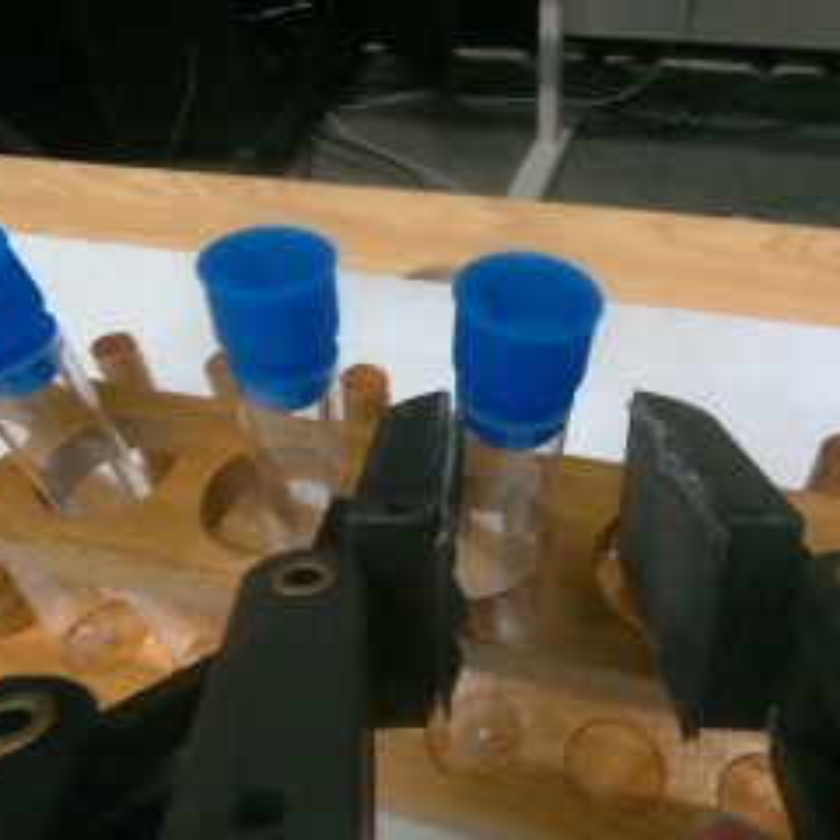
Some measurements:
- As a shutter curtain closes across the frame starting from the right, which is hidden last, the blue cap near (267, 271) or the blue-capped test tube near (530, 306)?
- The blue cap
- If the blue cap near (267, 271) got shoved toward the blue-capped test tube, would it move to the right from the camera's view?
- Yes
